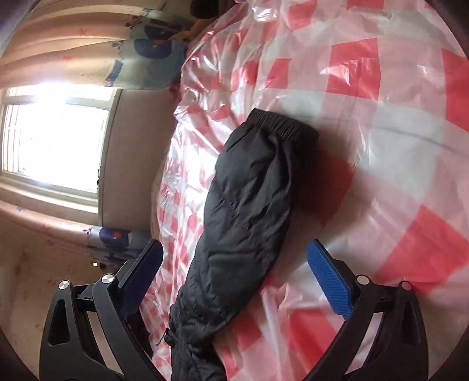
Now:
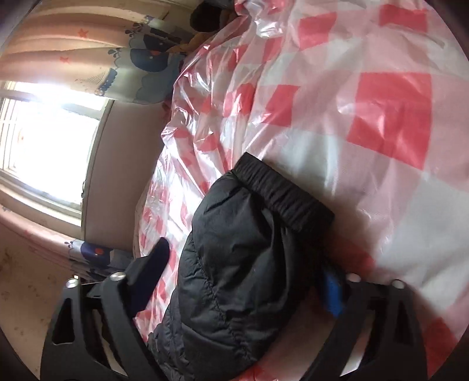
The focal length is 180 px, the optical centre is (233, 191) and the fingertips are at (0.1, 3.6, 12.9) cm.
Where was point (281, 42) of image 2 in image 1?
[276, 25]
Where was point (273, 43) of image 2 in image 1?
[270, 26]
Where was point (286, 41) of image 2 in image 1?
[279, 25]
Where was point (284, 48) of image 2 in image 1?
[279, 30]
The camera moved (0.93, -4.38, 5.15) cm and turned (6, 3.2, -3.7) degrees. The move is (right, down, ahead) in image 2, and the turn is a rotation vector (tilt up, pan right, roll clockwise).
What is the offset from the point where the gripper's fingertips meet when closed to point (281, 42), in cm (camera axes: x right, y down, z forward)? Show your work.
Match in image 1: (276, 25)
Lens distortion: too large to triangulate
Depth ≈ 17.9 cm
Right of the camera ≈ 6.6 cm
Down from the camera ≈ -20.7 cm
From the fingertips = (right, down, depth) − fingertips = (6.6, -20.7, 17.9) − (0.1, 3.6, 12.9) = (6.5, -24.3, 5.0) cm
Would the fingertips close on that exact spot? no
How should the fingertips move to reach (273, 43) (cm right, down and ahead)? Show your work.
Match in image 1: (270, 26)
Lens distortion: too large to triangulate
Depth ≈ 19.2 cm
Right of the camera ≈ 5.9 cm
Down from the camera ≈ -21.8 cm
From the fingertips = (right, down, depth) − fingertips = (5.9, -21.8, 19.2) − (0.1, 3.6, 12.9) = (5.8, -25.4, 6.3) cm
Would the fingertips close on that exact spot? no
